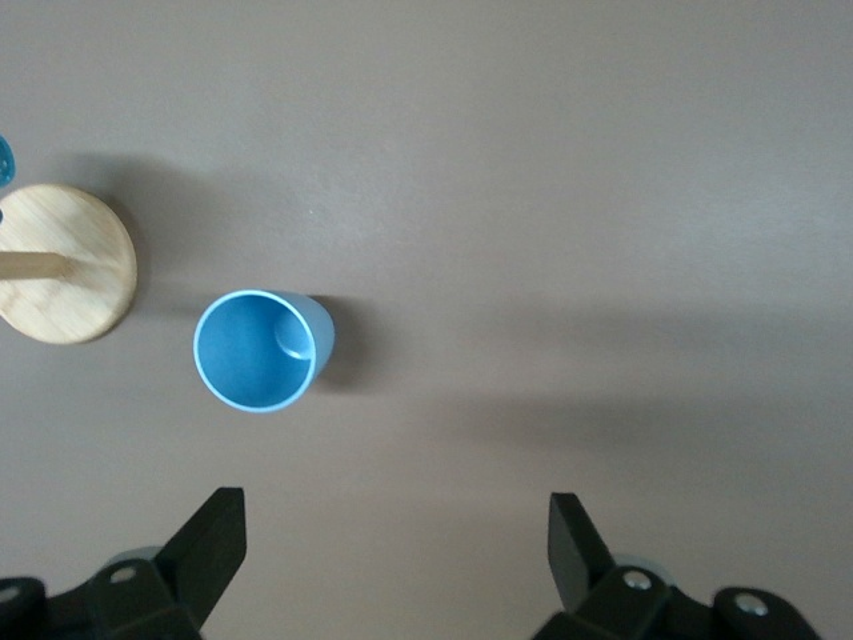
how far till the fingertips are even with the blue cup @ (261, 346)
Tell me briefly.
Roughly 24.4 centimeters ahead of the tips.
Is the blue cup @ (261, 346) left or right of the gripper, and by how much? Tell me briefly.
Maybe 12.3 centimeters left.
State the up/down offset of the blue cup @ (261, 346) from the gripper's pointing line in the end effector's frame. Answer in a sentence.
That's 2.5 centimeters up, gripper frame.
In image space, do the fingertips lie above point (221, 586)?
Yes.
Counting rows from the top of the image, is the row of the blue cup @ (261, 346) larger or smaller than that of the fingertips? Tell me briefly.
The row number is smaller for the blue cup @ (261, 346).
